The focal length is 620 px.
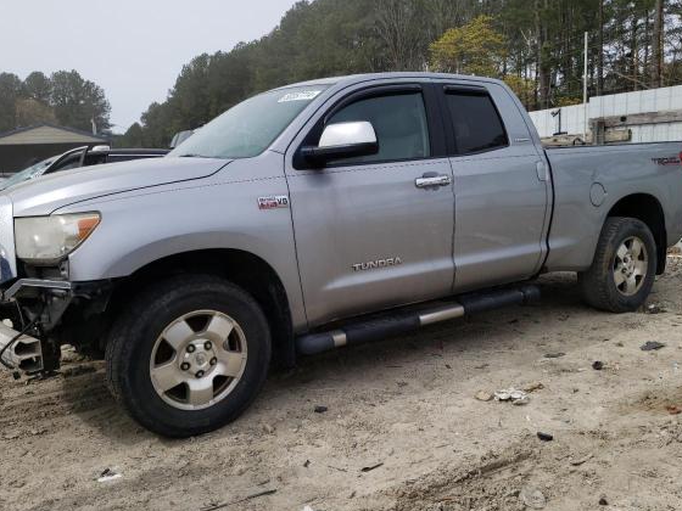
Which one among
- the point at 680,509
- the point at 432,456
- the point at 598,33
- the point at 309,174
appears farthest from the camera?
the point at 598,33

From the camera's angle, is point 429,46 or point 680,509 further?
point 429,46

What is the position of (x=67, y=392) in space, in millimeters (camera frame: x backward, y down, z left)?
(-4111, 900, 1798)

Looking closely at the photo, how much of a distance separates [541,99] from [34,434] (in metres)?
38.8

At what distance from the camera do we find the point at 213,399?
133 inches

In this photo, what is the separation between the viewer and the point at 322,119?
375cm

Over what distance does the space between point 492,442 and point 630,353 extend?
1.84m

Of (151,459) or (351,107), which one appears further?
(351,107)

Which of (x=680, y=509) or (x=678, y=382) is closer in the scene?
(x=680, y=509)

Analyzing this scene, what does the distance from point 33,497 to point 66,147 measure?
44878 mm

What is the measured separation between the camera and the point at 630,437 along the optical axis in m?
3.17

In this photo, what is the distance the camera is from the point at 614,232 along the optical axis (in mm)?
5120

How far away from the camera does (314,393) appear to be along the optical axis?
396 centimetres

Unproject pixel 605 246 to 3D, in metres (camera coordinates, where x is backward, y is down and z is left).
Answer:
(-5.10, -0.08, -2.19)

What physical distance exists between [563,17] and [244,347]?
45.3m

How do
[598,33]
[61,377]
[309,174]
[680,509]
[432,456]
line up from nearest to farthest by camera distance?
[680,509], [432,456], [309,174], [61,377], [598,33]

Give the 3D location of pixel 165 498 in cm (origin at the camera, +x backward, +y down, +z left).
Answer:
(-281, 109, 79)

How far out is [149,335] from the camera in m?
3.12

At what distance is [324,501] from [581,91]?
37.9m

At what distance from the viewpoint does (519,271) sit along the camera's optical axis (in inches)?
183

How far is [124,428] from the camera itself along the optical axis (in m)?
3.54

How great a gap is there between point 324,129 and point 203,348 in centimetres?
141

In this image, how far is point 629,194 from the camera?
518 centimetres
